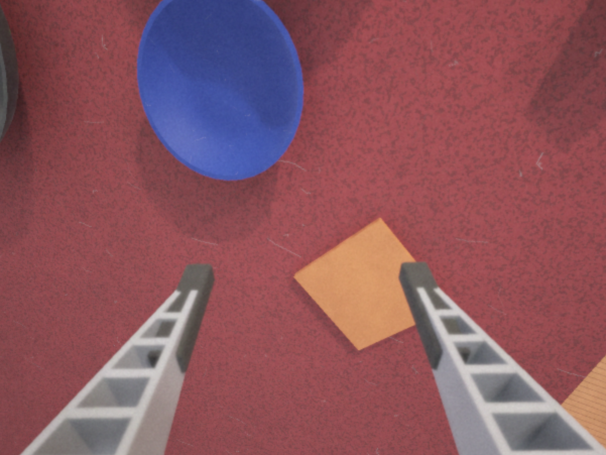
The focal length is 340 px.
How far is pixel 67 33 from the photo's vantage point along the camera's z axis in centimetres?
22.7

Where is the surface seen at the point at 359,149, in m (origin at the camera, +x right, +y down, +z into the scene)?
(0.034, -0.047, 0.204)

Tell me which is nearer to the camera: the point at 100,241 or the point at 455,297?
the point at 455,297

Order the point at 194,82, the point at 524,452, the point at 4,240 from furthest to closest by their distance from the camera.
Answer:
1. the point at 4,240
2. the point at 194,82
3. the point at 524,452

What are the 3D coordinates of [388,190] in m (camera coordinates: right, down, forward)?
(0.053, -0.023, 0.209)

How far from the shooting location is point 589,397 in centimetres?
120.5

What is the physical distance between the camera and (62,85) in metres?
0.244

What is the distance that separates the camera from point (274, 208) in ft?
0.774

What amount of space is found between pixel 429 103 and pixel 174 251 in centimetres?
21.6

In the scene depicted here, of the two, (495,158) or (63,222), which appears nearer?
(495,158)

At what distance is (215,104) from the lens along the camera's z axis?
21.4 centimetres

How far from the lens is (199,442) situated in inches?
14.99

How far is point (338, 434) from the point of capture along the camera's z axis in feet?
1.018

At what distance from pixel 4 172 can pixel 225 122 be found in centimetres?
22.7

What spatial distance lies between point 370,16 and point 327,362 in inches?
9.67

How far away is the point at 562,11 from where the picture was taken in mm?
155

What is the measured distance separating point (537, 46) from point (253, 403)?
1.132 ft

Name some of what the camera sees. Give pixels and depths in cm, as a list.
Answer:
- bowl (220,81): 20.7 cm
- tile (362,285): 23.4 cm
